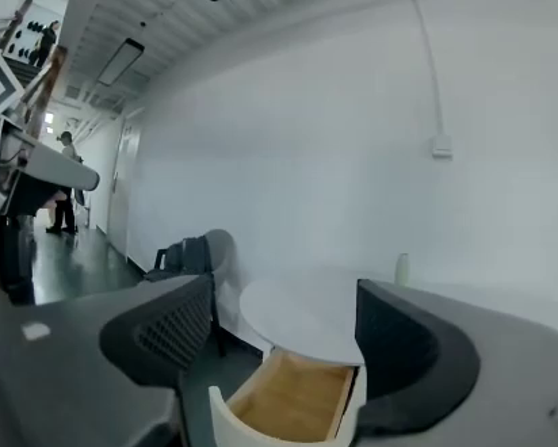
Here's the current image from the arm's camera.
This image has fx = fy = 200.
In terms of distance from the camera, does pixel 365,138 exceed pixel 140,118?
Nope
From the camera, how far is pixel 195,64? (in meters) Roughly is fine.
1.6 m
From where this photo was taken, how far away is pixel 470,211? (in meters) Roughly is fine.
0.7 m
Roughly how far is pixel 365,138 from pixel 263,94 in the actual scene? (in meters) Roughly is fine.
0.7 m
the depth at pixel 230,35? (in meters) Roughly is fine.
1.3 m
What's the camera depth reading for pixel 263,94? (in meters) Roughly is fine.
1.1 m
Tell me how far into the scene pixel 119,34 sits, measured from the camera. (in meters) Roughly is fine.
1.2 m
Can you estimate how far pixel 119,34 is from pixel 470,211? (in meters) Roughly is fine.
3.2 m
